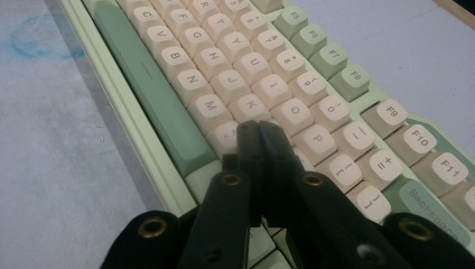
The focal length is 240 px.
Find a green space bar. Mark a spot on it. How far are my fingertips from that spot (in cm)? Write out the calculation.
Where the fingertips would meet: at (256, 148), depth: about 11.2 cm
Green space bar: at (191, 152), depth: about 10.9 cm
Forward = object depth - fingertip depth = 10.9 - 11.2 = -0.3 cm
Right of the fingertips: about -2.9 cm
Down from the fingertips: about 0.2 cm
Total distance = sqrt(forward^2 + right^2 + down^2) = sqrt((-0.3)^2 + (-2.9)^2 + 0.2^2) = 2.9 cm
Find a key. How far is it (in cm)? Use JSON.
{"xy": [440, 170], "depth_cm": 11.9}
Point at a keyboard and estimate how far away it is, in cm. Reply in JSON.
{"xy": [206, 64], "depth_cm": 13.6}
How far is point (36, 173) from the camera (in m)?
0.119
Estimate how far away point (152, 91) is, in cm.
12.2
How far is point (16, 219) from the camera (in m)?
0.108
